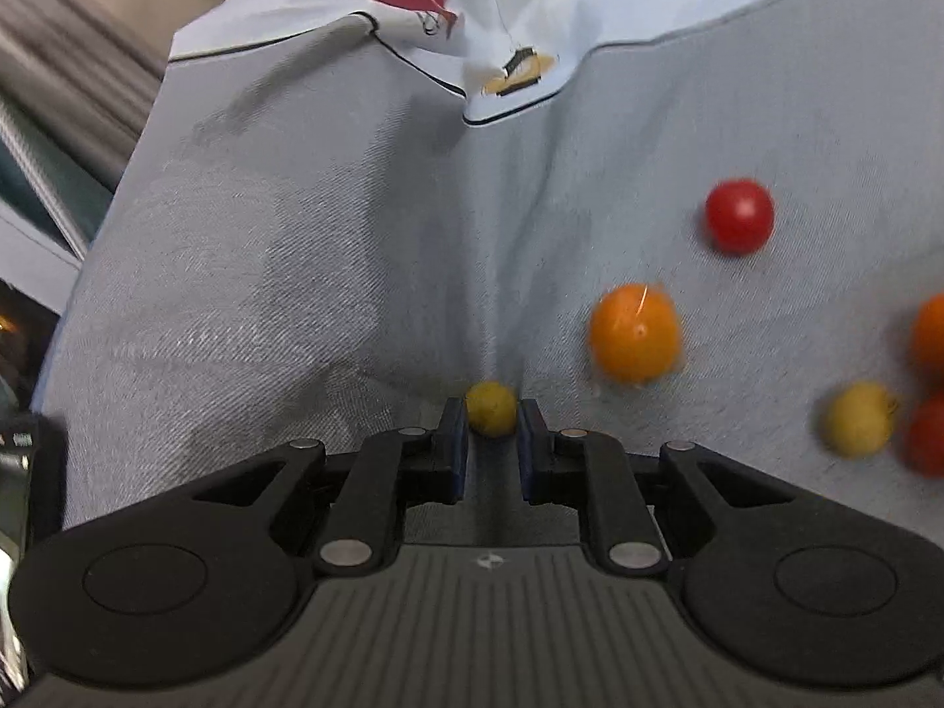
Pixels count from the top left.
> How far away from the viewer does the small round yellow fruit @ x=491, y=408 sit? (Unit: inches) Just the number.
8.6
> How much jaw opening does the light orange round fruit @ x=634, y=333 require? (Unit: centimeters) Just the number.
3.7
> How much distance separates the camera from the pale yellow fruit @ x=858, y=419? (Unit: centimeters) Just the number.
12.8
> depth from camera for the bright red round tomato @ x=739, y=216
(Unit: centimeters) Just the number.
18.6
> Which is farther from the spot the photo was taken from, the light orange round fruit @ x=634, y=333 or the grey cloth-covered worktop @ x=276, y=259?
light orange round fruit
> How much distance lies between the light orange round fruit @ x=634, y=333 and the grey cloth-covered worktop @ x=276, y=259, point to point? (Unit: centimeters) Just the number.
12.8
